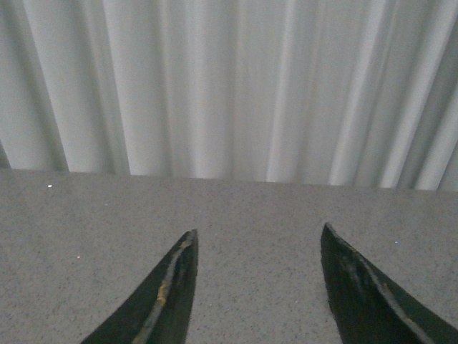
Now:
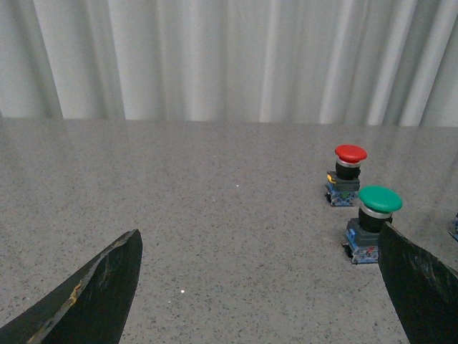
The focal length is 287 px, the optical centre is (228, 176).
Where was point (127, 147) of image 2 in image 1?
[127, 215]
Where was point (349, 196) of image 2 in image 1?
hidden
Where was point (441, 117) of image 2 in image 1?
out of view
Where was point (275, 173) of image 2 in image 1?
[277, 260]
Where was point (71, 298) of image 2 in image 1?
on the gripper
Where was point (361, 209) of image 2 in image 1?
out of view
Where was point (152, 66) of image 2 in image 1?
[158, 123]
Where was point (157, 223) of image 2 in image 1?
hidden
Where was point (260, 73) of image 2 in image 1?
[268, 133]
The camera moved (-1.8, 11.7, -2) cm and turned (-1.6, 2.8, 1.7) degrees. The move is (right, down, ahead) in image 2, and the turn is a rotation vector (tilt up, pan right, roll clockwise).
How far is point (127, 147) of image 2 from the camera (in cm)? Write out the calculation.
Same point in image 1: (127, 215)
Lens distortion: small
With the camera's turn undone = (127, 215) rotated by (1.6, -2.8, -1.7) degrees = (112, 211)
Shift in y = 211 - 147 = 64 px
Pixels from centre = 211 - 176 = 35 px
Depth = (focal length * move down - pixels from centre * move ahead) / shift = (287 * 11.7 - 35 * (-2)) / 64 = (3357.9 - (-70)) / 64 = 3427.9 / 64 = 53.6 cm
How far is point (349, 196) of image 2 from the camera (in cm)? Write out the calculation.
Same point in image 1: hidden, so can't triangulate
Depth: about 37.2 cm
